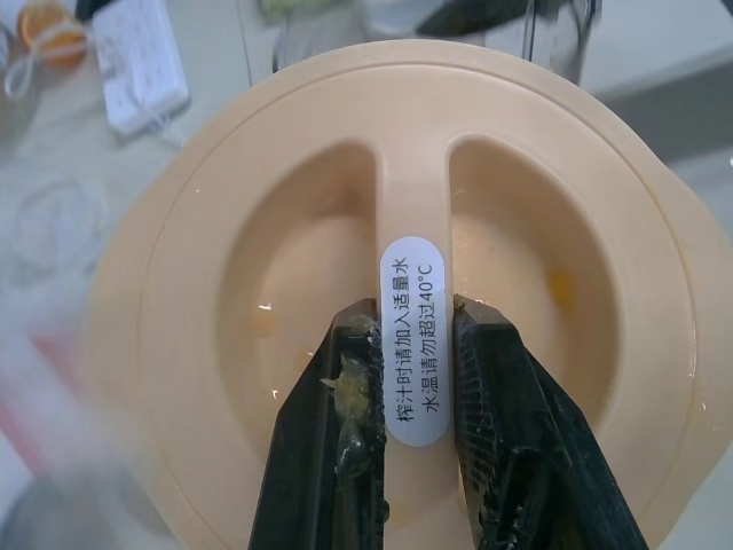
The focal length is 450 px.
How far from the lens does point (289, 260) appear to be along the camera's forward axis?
118 millimetres

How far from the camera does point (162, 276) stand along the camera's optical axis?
103 mm

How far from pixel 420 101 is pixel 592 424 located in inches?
3.26

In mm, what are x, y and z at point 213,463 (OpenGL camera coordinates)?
(-32, -39, -95)

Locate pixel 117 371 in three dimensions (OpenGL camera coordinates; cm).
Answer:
(-5.6, -2.1, -10.0)

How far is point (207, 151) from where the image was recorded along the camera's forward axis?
109 mm

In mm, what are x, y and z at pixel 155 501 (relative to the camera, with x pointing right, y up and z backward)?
(-45, -48, -95)

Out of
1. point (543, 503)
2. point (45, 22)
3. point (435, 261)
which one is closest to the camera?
point (543, 503)

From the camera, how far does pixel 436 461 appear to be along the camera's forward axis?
3.44 inches

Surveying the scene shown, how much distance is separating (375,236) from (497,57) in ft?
0.182

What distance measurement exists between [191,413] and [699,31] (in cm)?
42.5

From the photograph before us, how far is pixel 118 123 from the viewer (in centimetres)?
45.5

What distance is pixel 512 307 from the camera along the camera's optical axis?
0.115 metres

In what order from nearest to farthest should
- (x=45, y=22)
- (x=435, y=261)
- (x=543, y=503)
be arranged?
(x=543, y=503) < (x=435, y=261) < (x=45, y=22)

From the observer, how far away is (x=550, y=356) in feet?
0.363

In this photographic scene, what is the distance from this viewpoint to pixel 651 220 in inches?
4.04

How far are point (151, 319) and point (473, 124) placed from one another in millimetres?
88

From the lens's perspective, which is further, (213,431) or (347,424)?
(213,431)

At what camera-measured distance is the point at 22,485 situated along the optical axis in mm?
334

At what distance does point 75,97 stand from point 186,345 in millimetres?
557

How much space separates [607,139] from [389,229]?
0.195 ft

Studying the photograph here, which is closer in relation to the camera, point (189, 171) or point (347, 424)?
point (347, 424)

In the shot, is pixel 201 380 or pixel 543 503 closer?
pixel 543 503
